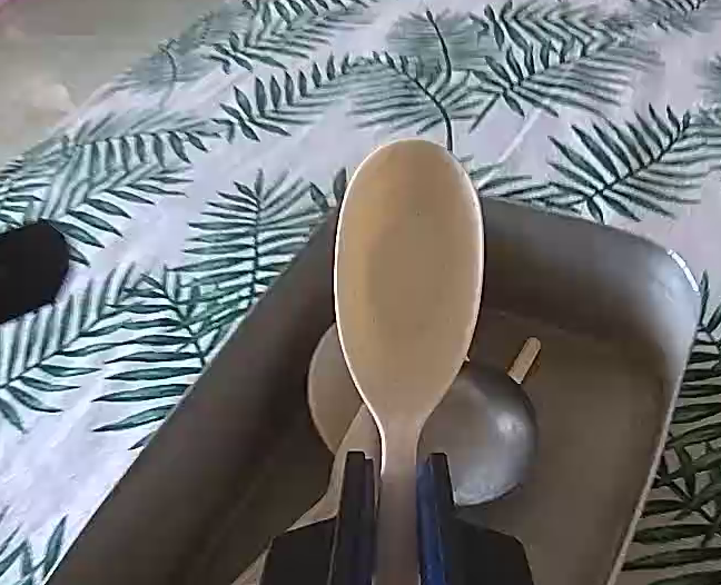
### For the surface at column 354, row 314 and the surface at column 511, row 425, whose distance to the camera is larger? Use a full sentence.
Of the surface at column 354, row 314 and the surface at column 511, row 425, the more distant from the viewpoint is the surface at column 511, row 425.

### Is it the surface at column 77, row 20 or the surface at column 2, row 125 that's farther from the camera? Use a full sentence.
Out of the surface at column 77, row 20 and the surface at column 2, row 125, the one further from the camera is the surface at column 77, row 20.

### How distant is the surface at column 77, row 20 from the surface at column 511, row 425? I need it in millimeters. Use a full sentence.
Going straight from the surface at column 511, row 425 to the surface at column 77, row 20 covers 611 millimeters.

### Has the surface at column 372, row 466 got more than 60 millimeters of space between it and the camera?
yes

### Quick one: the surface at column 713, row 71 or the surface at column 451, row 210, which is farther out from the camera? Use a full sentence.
Measured from the camera, the farther of the surface at column 451, row 210 and the surface at column 713, row 71 is the surface at column 713, row 71.

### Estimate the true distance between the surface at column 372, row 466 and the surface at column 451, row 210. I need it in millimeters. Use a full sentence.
The direct distance between the surface at column 372, row 466 and the surface at column 451, row 210 works out to 59 millimeters.

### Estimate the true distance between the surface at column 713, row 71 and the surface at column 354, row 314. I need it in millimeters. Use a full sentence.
Taking depth into account, the surface at column 713, row 71 and the surface at column 354, row 314 are 337 millimeters apart.

